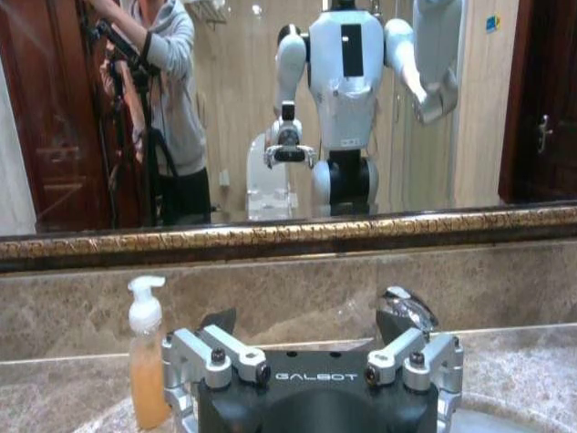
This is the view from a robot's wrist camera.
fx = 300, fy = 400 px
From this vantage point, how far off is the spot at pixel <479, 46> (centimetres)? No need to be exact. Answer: roughly 156 cm
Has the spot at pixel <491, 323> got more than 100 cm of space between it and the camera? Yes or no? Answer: no
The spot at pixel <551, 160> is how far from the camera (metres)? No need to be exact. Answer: roughly 1.20 m
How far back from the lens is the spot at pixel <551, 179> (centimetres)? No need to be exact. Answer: roughly 120 cm
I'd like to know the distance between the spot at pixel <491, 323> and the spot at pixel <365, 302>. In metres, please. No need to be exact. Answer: roughly 0.21 m
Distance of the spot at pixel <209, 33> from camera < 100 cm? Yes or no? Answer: no
